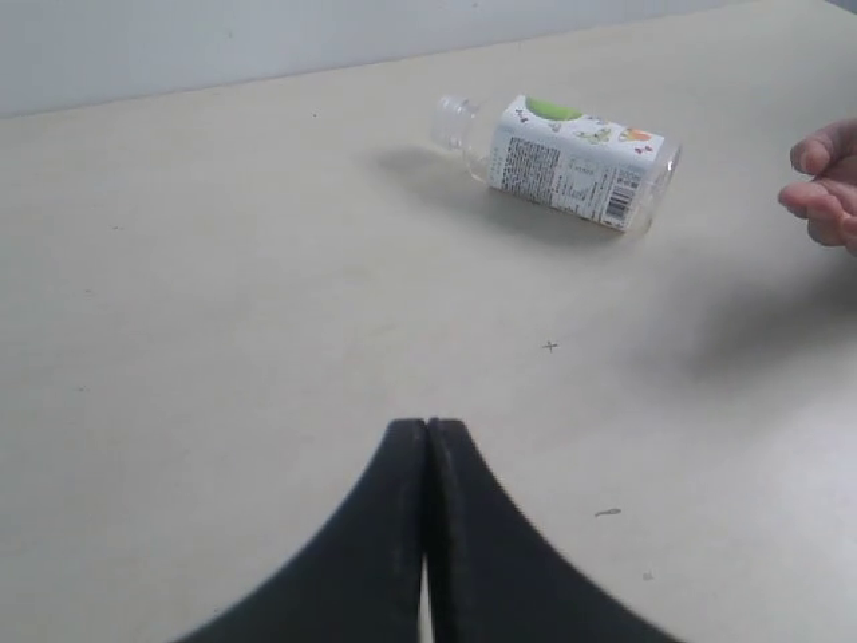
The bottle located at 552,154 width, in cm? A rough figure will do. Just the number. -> 7
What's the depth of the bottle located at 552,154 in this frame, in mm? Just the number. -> 459
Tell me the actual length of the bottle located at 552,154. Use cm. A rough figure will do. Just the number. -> 18
